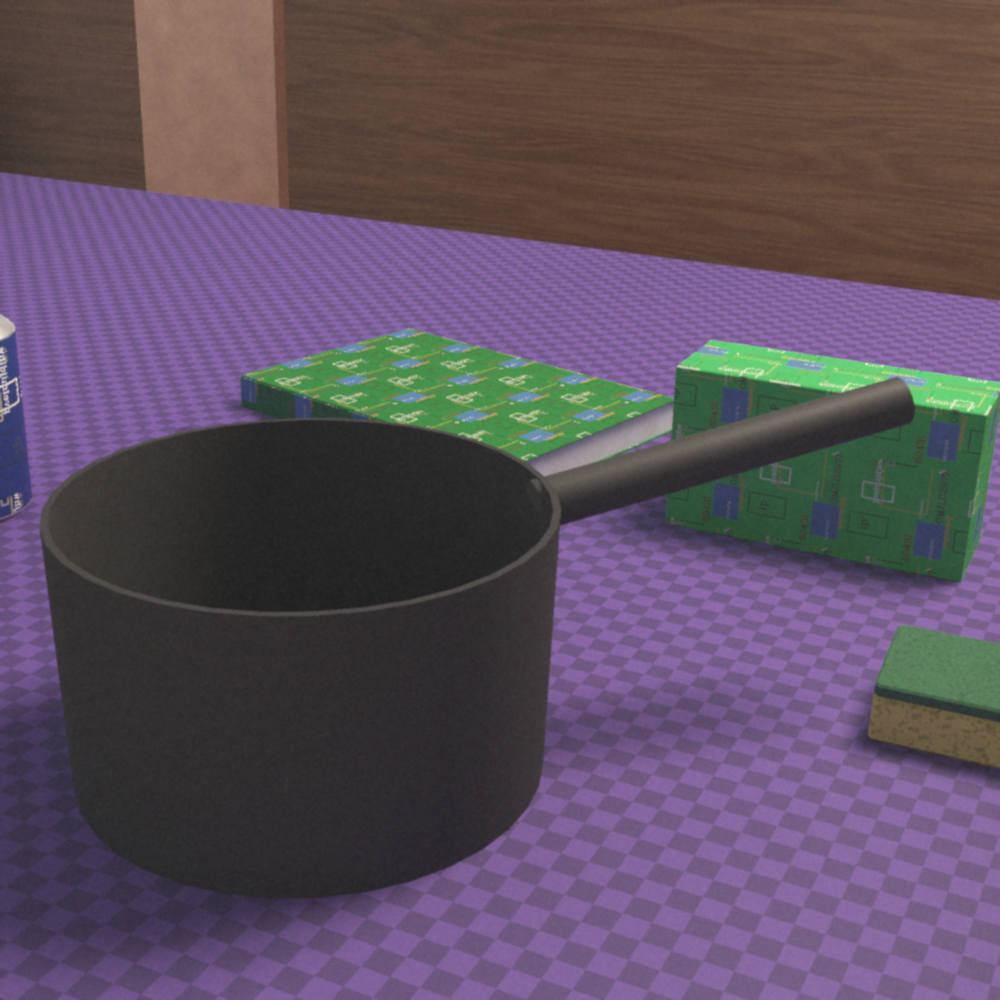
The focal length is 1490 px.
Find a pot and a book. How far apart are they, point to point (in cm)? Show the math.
Pot: pixel (342, 695), depth ≈ 50.5 cm
Book: pixel (466, 398), depth ≈ 99.9 cm
Offset across the image ≈ 13.8 cm
Depth offset = 99.9 − 50.5 = 49.4 cm
Straight-line distance = √(offset across the image² + depth offset²) = √(13.8² + 49.4²) = 51.3 cm
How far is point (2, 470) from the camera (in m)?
0.830
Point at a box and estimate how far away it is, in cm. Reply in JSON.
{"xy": [850, 486], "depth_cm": 80.8}
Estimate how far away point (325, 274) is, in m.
1.406
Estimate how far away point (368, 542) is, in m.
0.691
